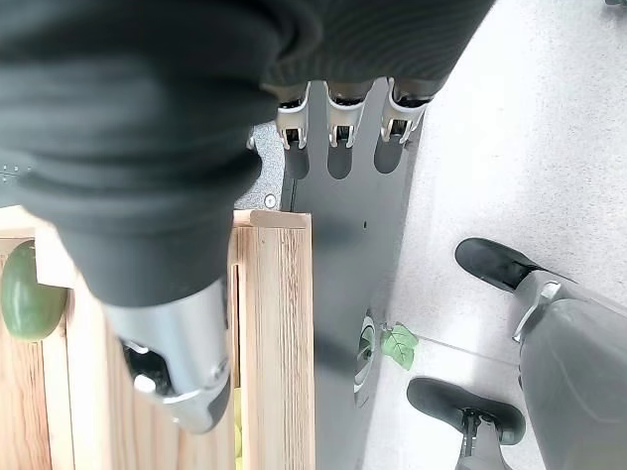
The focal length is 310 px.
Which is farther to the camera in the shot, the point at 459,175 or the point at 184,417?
the point at 459,175

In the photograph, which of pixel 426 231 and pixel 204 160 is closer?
pixel 204 160

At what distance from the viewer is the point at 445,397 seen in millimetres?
564

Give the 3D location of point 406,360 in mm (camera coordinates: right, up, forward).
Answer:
(179, -244, 607)

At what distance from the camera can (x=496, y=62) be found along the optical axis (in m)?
0.575

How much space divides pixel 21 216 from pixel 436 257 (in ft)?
1.940

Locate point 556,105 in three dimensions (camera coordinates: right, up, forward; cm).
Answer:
(39.7, 21.2, 54.3)

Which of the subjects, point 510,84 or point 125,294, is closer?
point 125,294

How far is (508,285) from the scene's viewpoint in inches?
20.54

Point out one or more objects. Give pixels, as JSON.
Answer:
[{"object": "small green leaf", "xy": [399, 343]}]

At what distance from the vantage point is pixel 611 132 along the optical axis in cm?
51.6

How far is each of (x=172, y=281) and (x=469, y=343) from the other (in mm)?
636

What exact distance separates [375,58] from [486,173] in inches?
22.74

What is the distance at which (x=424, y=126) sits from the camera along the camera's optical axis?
612 millimetres

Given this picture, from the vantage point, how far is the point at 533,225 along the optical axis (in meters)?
0.553

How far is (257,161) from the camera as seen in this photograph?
0.066 m

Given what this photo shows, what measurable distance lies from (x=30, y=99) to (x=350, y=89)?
0.112 metres

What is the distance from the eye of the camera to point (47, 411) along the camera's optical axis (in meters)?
0.277
